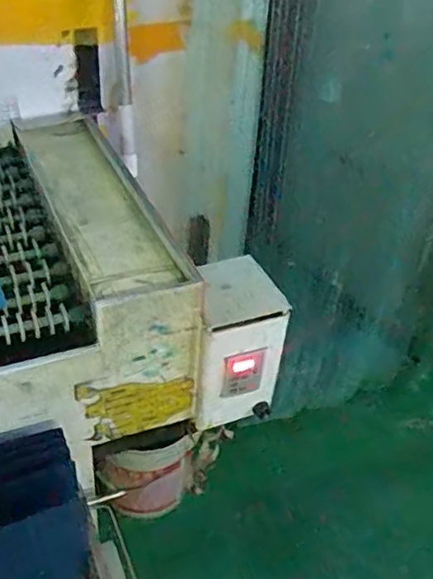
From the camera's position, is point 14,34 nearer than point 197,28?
Yes

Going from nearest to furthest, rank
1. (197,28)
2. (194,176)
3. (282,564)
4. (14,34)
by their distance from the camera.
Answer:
(14,34) → (197,28) → (194,176) → (282,564)

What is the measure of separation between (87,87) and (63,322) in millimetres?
524

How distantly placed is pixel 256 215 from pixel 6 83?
0.614 metres

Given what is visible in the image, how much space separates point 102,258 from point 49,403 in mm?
206

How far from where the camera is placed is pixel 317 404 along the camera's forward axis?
186.0 centimetres

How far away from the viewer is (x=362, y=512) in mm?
1716

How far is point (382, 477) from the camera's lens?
179.0 cm

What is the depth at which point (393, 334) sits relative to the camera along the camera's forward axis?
176.4 centimetres

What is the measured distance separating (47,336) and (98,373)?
92 millimetres

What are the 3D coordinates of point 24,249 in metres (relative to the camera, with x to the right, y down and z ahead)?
(-0.303, -0.062, 0.940)

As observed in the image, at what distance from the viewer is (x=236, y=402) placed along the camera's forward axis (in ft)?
2.994

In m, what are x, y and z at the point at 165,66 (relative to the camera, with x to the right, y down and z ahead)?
(-0.098, -0.417, 1.168)

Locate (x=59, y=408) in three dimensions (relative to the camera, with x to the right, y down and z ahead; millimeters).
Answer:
(-210, 159, 793)

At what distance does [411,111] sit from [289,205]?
319 millimetres

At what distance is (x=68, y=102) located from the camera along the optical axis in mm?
1142

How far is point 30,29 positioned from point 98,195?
0.345m

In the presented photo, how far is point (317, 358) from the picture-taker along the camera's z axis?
1.736 metres

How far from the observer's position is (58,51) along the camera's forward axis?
1.083 metres

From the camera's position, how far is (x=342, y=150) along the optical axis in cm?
140.4

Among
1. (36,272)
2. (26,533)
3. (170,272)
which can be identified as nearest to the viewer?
(26,533)

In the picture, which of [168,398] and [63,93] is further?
[63,93]

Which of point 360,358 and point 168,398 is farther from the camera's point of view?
point 360,358
